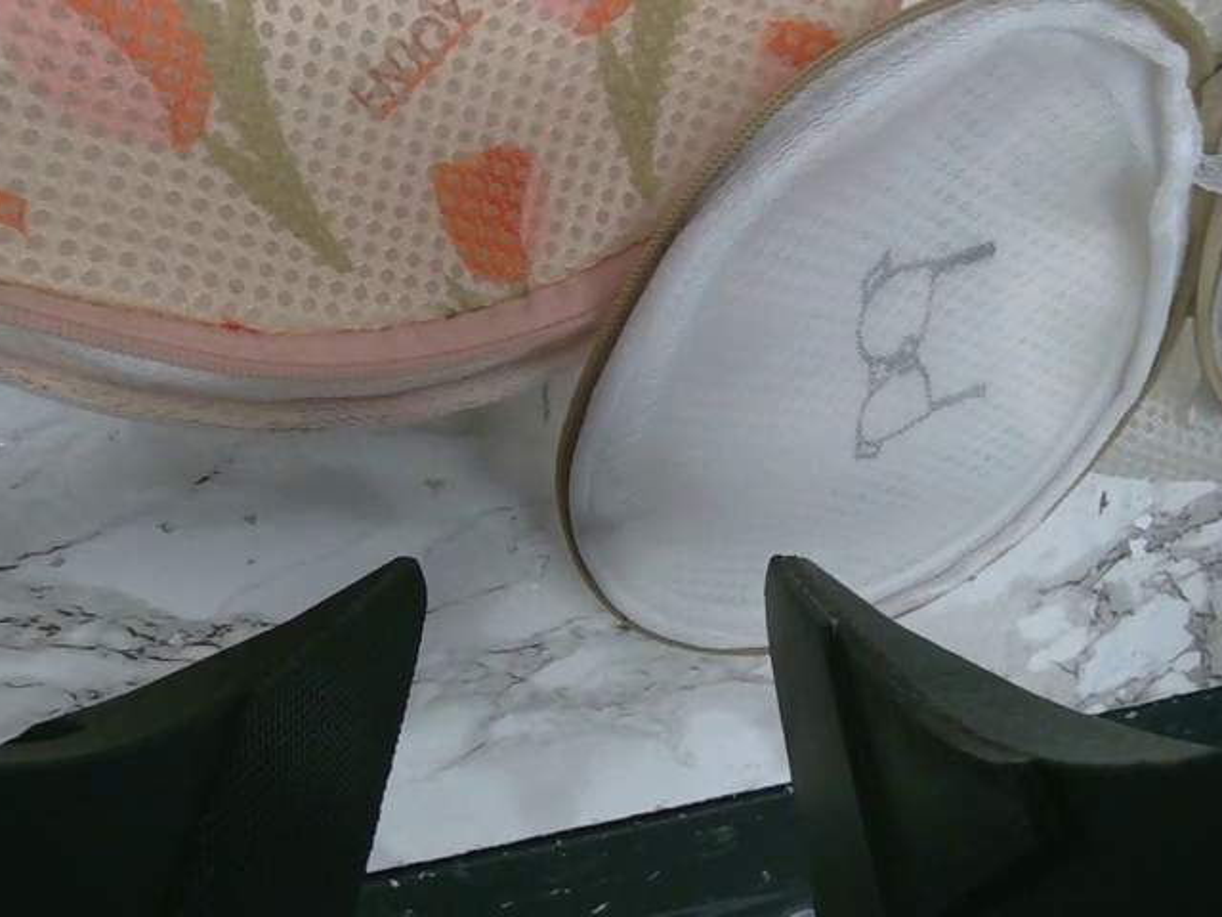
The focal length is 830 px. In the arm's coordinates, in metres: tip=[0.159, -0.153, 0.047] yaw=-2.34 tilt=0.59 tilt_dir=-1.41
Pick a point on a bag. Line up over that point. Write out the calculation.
Bag: at (1051, 176)
Going straight down, the gripper lands at: (566, 535)
Gap right in the image ≈ 0.109 m
Gap up in the image ≈ 0.065 m
Image right, in the arm's axes = (cos(yaw), sin(yaw)) = (cos(-2.34), sin(-2.34)) = (-0.696, -0.718)
Image up, in the arm's axes = (-sin(yaw), cos(yaw)) = (0.718, -0.696)
Move = gap right × image right + gap up × image up = 0.109 × (-0.696, -0.718) + 0.065 × (0.718, -0.696) = (-0.029, -0.124) m
Target = tip + move = (0.159, -0.153) + (-0.029, -0.124) = (0.130, -0.277) m
Distance to move = √((-0.029)² + (-0.124)²) = 0.127 m
Lined up to begin with (within 0.02 m)? 0.127 ≥ 0.02, so no
